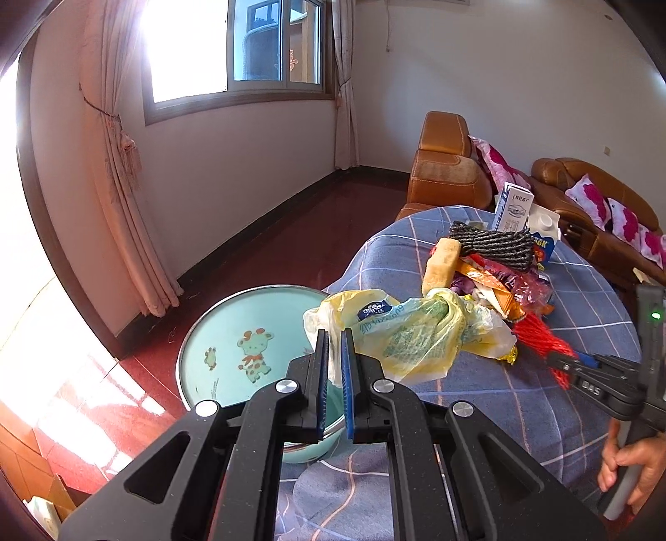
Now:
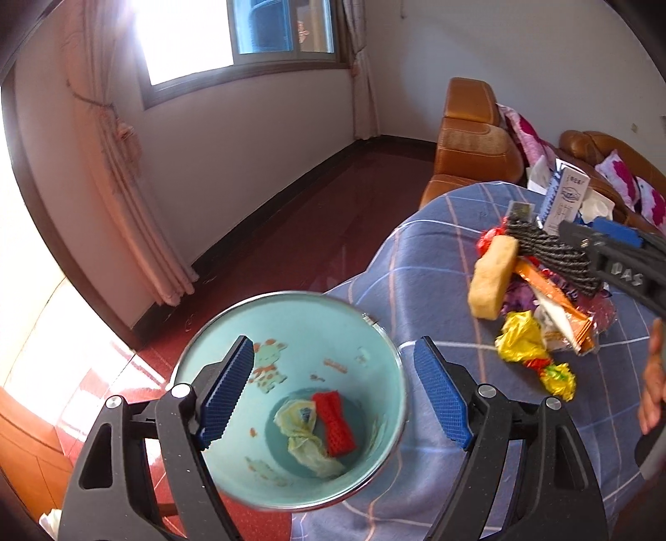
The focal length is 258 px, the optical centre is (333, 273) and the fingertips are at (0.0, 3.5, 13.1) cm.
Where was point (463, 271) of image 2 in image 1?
[419, 272]
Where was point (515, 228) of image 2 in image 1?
[458, 229]
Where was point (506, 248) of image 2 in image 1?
[452, 249]
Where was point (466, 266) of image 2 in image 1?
[421, 268]
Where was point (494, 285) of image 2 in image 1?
[442, 280]
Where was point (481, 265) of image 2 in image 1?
[431, 263]
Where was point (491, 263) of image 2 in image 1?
[439, 262]
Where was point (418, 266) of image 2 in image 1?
[381, 267]
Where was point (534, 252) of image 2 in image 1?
[475, 249]
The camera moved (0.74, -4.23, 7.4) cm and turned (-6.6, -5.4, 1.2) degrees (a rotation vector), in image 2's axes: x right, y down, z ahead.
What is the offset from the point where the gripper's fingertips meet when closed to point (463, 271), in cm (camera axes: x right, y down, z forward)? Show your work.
Match in image 1: (419, 272)
Lens distortion: small
Corrected for the turn = (419, 272) rotated by (6.6, 5.4, -1.2) degrees = (447, 239)
Parallax in y = 239 - 271 = -32 px
Pixels from centre = 239 - 273 = -34 px
Depth = (focal length * move down - pixels from centre * move ahead) / parallax = (258 * (-4.23) - (-34) * 7.4) / (-32) = (-1091.34 - (-251.6)) / (-32) = -839.74 / (-32) = 26.2 cm
Right of the camera ~ 14.6 cm
Down from the camera ~ -0.2 cm
Offset = (right, down, depth) - fingertips = (14.6, -0.2, 26.2) - (0.0, 3.5, 13.1) = (14.6, -3.7, 13.1) cm
Between the fingers? no
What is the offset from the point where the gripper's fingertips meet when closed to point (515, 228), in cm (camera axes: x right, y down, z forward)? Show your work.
Match in image 1: (458, 229)
Lens distortion: too large to triangulate
Depth ~ 20.8 cm
Right of the camera ~ 18.3 cm
Down from the camera ~ -4.5 cm
Offset = (right, down, depth) - fingertips = (18.3, -4.5, 20.8) - (0.0, 3.5, 13.1) = (18.3, -8.0, 7.7) cm
Between the fingers? no
